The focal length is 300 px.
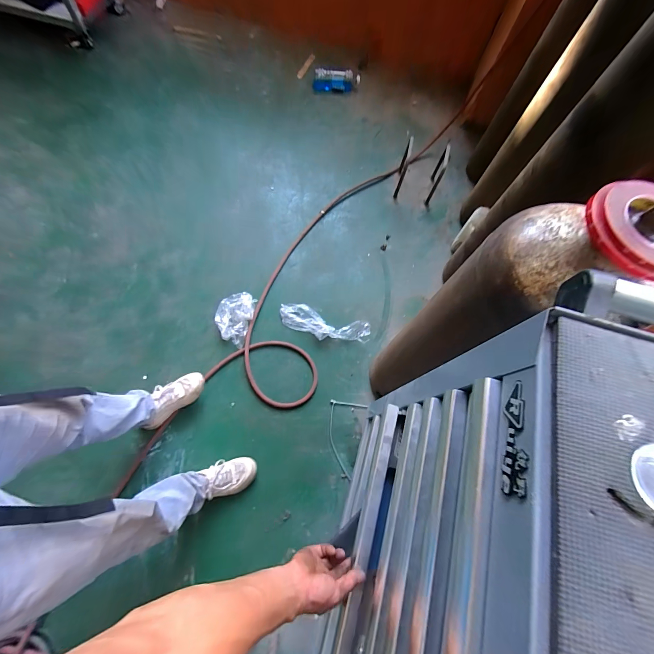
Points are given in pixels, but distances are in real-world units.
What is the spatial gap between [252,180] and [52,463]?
166.9 centimetres

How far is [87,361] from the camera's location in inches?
48.26

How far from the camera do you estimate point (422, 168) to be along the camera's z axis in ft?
6.029

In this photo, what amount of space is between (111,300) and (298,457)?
3.631 ft

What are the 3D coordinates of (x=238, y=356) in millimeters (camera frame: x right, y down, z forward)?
(-379, 128, 1278)

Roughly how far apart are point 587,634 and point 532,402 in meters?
0.148

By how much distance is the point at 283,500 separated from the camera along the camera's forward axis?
43.44 inches

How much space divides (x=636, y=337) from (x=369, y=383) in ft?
3.450

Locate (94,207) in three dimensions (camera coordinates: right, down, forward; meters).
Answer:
(-1.224, -0.628, 1.561)

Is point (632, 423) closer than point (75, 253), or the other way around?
point (632, 423)

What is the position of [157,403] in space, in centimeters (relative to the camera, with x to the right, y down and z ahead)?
(-61.0, 27.7, 107.3)

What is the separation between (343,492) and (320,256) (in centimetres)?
108.1

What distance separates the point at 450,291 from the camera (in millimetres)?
613

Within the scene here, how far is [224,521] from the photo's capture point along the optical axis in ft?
3.455

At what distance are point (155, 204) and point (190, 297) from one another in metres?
0.686

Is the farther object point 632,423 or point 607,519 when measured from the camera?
point 632,423

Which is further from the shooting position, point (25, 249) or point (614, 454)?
point (25, 249)

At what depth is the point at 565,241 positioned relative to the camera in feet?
1.348

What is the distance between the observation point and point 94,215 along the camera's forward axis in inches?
60.71

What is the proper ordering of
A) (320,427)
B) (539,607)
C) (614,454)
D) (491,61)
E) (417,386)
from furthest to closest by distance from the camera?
(491,61) → (320,427) → (417,386) → (614,454) → (539,607)

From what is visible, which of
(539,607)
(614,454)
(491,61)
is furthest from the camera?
(491,61)

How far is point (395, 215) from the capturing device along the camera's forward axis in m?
1.733

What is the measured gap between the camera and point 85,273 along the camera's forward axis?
1439 millimetres
